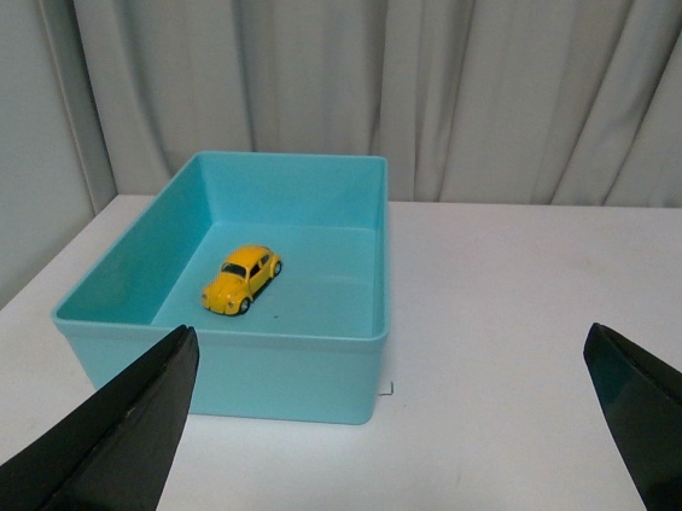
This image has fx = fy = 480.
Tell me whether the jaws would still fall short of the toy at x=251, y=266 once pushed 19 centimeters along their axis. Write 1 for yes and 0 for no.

1

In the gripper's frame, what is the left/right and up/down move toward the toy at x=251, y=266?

Left by 3.8 inches, then down by 8.0 inches.

